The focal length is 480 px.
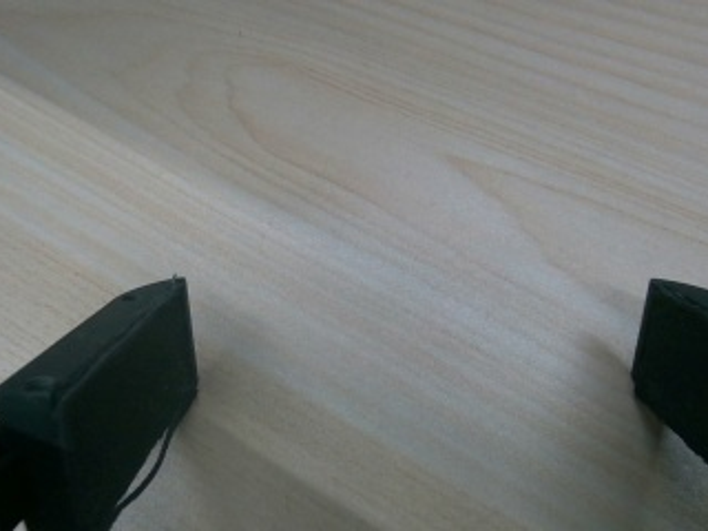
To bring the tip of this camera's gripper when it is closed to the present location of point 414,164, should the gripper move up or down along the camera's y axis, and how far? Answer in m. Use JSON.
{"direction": "up", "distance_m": 0.032}

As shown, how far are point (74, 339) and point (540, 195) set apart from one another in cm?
10.3

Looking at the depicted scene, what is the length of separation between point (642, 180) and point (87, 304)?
0.447ft

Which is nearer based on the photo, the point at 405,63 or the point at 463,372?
the point at 463,372

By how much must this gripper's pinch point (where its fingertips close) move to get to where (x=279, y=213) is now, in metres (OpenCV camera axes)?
(-0.031, -0.019, 0.006)

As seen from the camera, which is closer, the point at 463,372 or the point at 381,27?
the point at 463,372

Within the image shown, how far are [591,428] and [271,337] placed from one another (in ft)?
0.221

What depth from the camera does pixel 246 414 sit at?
0.096 metres

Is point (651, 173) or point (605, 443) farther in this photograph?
point (651, 173)

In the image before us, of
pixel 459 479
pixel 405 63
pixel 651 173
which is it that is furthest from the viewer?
pixel 405 63

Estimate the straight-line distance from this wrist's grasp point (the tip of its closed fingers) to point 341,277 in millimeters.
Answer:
16

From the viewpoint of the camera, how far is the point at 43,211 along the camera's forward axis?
4.78 inches

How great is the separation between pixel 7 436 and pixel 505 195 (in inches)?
4.16

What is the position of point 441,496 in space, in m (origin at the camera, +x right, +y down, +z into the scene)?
(0.016, 0.043, 0.088)

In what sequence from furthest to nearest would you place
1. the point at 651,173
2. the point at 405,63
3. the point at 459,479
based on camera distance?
the point at 405,63 > the point at 651,173 > the point at 459,479

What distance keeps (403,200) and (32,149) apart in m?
0.100

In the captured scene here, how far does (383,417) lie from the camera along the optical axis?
0.312ft

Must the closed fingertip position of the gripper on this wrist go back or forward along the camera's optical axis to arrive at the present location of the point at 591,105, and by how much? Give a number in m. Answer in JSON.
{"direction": "forward", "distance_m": 0.019}

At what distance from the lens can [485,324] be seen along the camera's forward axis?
0.338ft

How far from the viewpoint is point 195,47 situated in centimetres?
14.7

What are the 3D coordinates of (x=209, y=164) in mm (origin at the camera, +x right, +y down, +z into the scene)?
(-37, -26, 126)

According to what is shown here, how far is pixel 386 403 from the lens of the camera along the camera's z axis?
9.6 centimetres

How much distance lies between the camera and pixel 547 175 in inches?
4.74

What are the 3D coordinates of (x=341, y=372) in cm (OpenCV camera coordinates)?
(-0.2, 2.2, 10.0)

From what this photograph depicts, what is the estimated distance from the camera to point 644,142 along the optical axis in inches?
4.89

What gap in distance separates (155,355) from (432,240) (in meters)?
0.066

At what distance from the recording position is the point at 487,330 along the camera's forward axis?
0.102 metres
